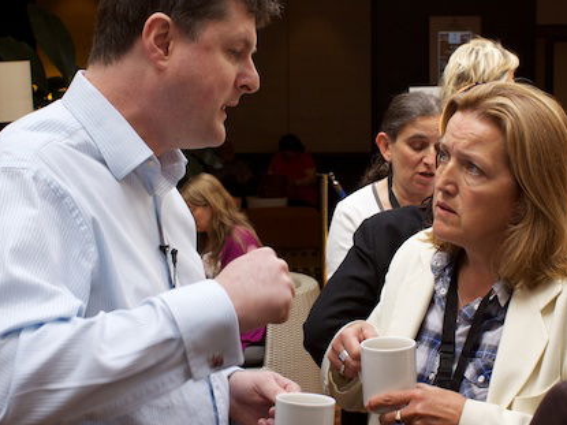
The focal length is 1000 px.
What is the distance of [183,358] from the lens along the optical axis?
130cm

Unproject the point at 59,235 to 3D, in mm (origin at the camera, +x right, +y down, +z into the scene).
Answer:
(-303, 31, 1357)

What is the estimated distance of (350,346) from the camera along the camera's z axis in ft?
6.22

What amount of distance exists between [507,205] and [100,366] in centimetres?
101

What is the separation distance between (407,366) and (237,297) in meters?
0.45

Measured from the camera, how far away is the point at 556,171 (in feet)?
6.45

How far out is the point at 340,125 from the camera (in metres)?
13.2

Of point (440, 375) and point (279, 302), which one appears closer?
point (279, 302)

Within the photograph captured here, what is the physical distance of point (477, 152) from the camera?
196cm

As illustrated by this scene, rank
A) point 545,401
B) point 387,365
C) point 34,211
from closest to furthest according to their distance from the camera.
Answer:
point 545,401 < point 34,211 < point 387,365

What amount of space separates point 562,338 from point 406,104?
1750mm

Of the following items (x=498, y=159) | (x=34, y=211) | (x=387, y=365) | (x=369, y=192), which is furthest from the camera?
(x=369, y=192)

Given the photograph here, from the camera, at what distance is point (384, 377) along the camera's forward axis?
1.66 meters

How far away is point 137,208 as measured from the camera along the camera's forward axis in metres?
1.57

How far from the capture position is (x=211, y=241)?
5.24 metres

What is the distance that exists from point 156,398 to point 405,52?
12.0 metres

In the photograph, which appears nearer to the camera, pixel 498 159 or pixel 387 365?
pixel 387 365

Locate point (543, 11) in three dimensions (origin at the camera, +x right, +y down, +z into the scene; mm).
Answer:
(3644, -2820, 13848)

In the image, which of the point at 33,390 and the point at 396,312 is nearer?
the point at 33,390

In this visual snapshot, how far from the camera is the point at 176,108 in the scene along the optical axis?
154cm

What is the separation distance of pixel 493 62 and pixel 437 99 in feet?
1.23

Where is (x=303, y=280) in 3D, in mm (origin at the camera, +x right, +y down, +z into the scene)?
(115, 384, 5591)

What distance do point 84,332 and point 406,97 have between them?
2.43 metres
